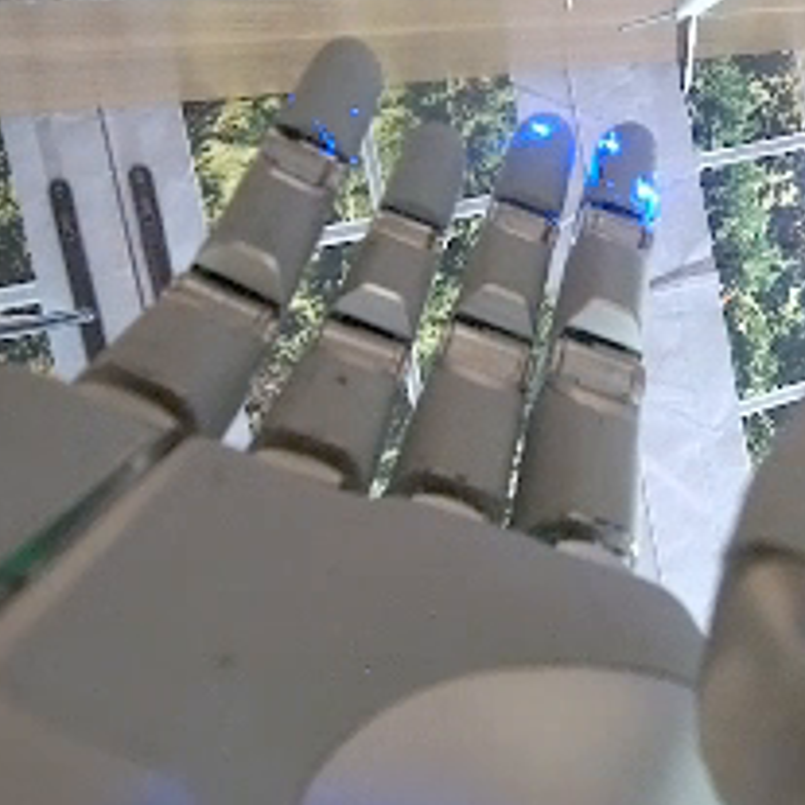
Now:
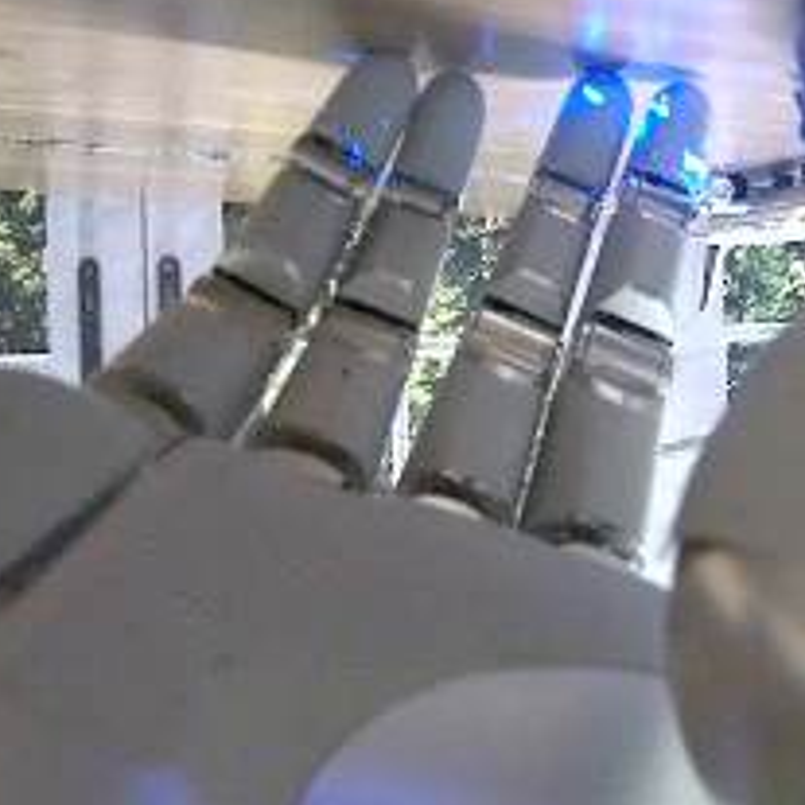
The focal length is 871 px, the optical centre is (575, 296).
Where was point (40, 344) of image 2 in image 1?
[25, 272]
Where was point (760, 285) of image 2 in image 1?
[723, 109]
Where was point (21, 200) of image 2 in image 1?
out of view
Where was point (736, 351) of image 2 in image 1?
[709, 176]
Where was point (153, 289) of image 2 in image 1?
[128, 200]
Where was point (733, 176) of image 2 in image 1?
out of view
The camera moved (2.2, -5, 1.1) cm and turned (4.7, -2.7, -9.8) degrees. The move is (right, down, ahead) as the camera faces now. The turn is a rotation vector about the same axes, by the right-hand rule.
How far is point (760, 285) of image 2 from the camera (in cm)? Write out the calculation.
Match in image 1: (723, 109)
Lens distortion: small, but non-square pixels can throw off triangulation
Estimated depth ≈ 70.7 cm
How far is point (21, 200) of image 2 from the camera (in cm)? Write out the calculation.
Match in image 1: out of view, so can't triangulate
Estimated depth ≈ 51.9 cm
